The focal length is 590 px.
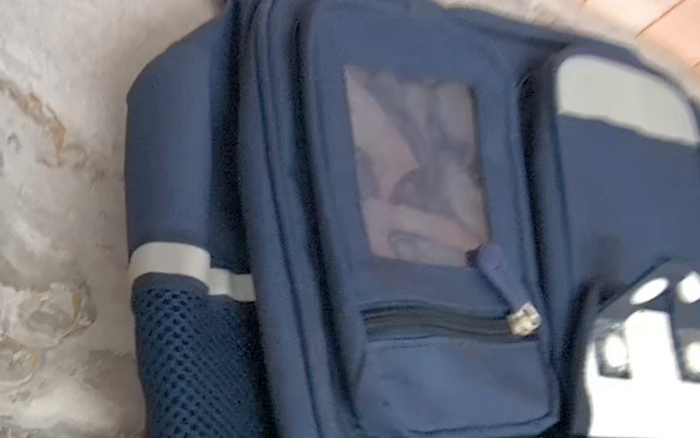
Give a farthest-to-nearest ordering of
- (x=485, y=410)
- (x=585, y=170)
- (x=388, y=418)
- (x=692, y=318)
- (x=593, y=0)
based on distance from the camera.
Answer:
(x=593, y=0) → (x=692, y=318) → (x=585, y=170) → (x=485, y=410) → (x=388, y=418)

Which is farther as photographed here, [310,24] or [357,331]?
[310,24]

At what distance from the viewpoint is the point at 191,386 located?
17.5 centimetres

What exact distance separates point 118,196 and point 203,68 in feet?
0.196

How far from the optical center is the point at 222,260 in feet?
0.656

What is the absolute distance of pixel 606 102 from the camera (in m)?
0.335

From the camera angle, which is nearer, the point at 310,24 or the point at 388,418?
the point at 388,418

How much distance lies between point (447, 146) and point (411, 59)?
37mm

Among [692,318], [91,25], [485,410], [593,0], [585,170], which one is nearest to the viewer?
[485,410]

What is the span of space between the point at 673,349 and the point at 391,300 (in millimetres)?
161

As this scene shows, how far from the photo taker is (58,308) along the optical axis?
0.206m

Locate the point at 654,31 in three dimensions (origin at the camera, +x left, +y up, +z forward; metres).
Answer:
(-0.238, 0.138, 0.593)

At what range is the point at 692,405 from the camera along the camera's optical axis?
11.90 inches

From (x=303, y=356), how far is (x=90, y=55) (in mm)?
160

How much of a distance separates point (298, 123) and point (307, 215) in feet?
0.111

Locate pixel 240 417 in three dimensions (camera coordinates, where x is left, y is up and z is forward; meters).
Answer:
(0.035, -0.060, 0.183)

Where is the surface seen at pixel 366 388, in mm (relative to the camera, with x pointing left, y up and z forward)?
(-4, -53, 197)

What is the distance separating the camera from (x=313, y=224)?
0.213 meters

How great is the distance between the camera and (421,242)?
0.236 m

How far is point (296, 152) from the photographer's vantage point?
0.220 metres

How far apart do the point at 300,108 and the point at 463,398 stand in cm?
11.5

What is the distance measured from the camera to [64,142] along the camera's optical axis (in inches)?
9.11

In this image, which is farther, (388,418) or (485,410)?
(485,410)
